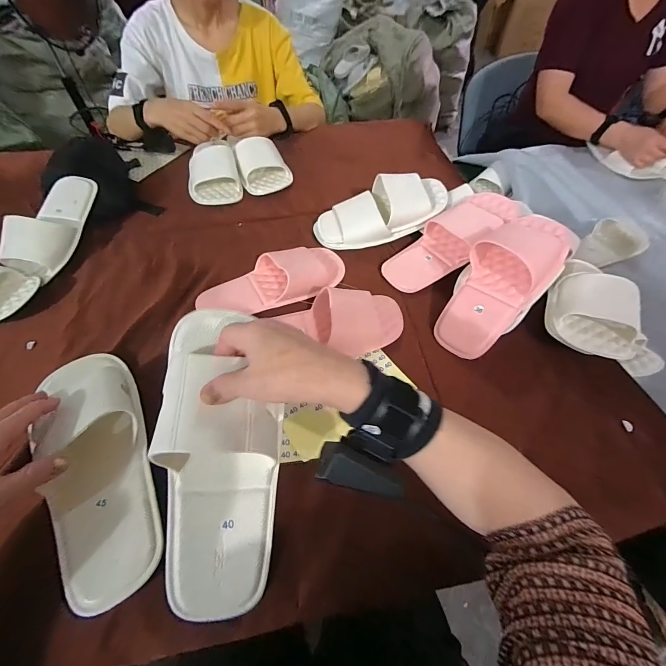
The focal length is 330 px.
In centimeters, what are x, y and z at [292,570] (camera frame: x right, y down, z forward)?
(-3.9, 22.9, 31.6)

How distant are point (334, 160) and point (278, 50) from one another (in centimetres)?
37.0

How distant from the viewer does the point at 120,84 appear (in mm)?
773

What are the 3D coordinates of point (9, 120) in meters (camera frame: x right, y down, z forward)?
(-1.321, -0.866, 1.333)

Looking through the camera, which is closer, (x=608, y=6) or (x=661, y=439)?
(x=661, y=439)

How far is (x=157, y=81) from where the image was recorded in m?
0.830

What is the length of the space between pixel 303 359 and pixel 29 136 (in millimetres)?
1966

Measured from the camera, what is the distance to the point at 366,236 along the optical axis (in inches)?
22.53

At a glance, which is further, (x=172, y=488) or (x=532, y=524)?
(x=172, y=488)

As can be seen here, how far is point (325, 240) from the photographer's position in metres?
0.582

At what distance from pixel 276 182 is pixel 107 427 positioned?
1.808ft

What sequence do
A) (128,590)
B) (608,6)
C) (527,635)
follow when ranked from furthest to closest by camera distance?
1. (608,6)
2. (128,590)
3. (527,635)

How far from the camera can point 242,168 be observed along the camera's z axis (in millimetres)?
679

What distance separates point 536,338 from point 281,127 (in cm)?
69.2

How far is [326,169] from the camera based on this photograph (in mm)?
767

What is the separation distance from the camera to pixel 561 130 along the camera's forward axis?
1.048 m

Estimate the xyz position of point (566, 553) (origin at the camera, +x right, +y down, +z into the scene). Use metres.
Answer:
(0.157, 0.148, 0.220)

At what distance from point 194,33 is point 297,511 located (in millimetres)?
1085

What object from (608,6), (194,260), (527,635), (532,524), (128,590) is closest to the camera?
(527,635)

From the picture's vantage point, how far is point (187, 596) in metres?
0.288

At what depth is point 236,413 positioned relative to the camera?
288 mm

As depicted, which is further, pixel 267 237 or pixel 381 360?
pixel 267 237

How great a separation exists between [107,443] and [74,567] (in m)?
0.118
